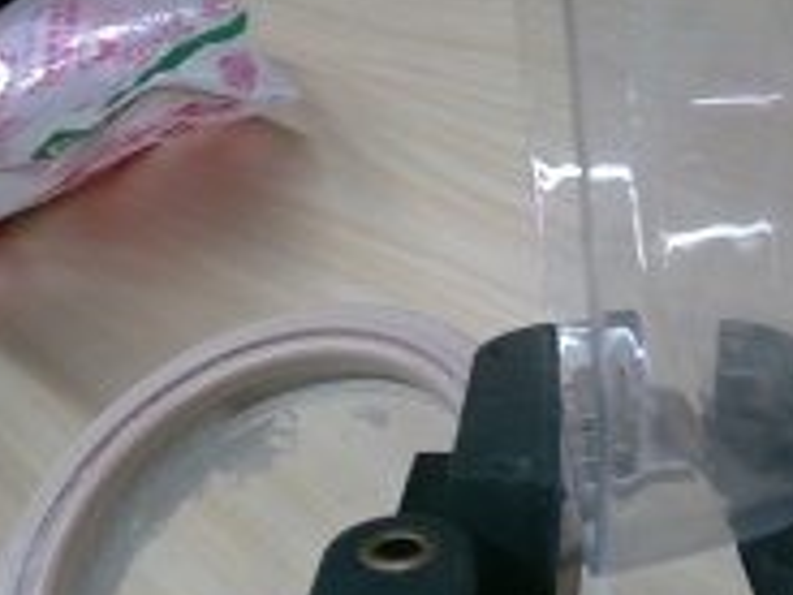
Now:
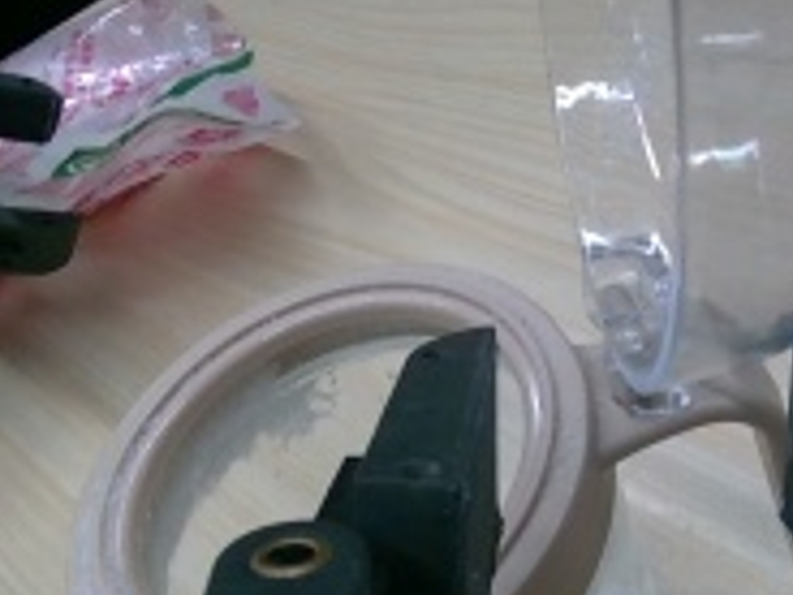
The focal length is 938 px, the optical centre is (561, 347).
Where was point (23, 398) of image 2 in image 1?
[11, 387]
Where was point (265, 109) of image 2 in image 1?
[261, 80]
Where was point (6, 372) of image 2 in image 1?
out of view
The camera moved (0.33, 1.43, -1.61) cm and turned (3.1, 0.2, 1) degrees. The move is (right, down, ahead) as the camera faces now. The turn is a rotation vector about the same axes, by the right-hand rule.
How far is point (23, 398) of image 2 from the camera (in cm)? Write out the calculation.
In image 1: (11, 387)
Lens distortion: small
Corrected for the turn = (11, 387) rotated by (-3.1, -0.2, -1) degrees = (6, 448)
Disparity in y = 448 - 398 = 50 px
Pixels from centre = 448 - 347 = 101 px
Depth = (focal length * move down - pixels from centre * move ahead) / disparity = (938 * 1.43 - 101 * (-1.61)) / 50 = (1341.34 - (-162.61)) / 50 = 1503.95 / 50 = 30.1 cm
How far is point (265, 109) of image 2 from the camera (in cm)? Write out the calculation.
In image 1: (261, 80)
Lens distortion: small
Corrected for the turn = (261, 80) rotated by (-3.1, -0.2, -1) degrees = (257, 139)
Disparity in y = 139 - 109 = 30 px
Pixels from centre = 139 - 347 = -208 px
Depth = (focal length * move down - pixels from centre * move ahead) / disparity = (938 * 1.43 - (-208) * (-1.61)) / 30 = (1341.34 - 334.88) / 30 = 1006.46 / 30 = 33.5 cm
